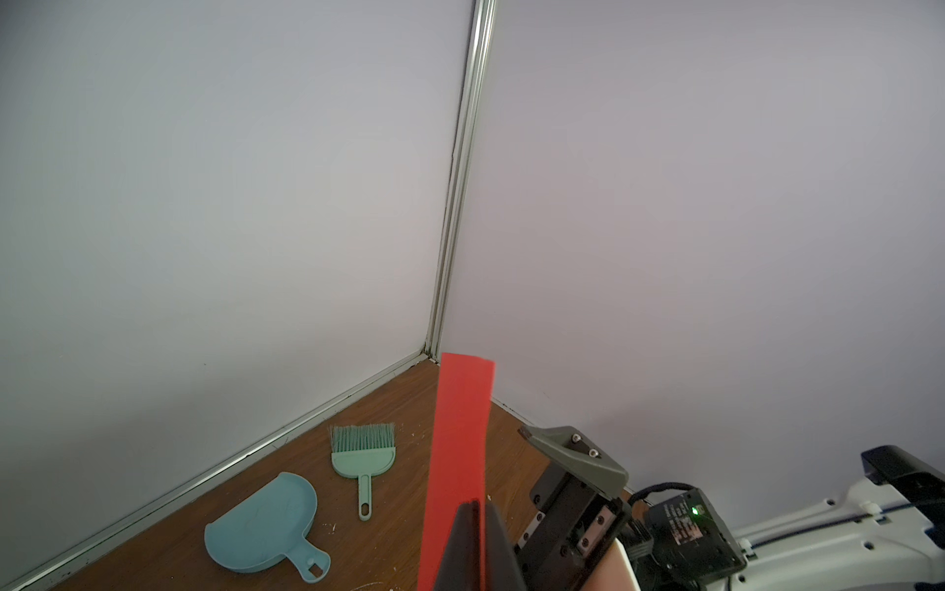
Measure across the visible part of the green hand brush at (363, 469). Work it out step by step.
True span ≈ 17.0 cm
Edge pixels: (361, 426), (367, 519)
Span in pixels = √((367 - 361)² + (519 - 426)²) = 93 px
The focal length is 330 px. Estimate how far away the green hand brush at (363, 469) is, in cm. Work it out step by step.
Depth = focal length × true span / span in pixels = 330 × 17.0 / 93 = 60.3 cm
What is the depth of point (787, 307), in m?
0.510
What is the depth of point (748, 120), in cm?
47.4
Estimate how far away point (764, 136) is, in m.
0.469
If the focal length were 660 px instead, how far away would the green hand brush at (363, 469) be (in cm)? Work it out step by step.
Depth = focal length × true span / span in pixels = 660 × 17.0 / 93 = 120.6 cm
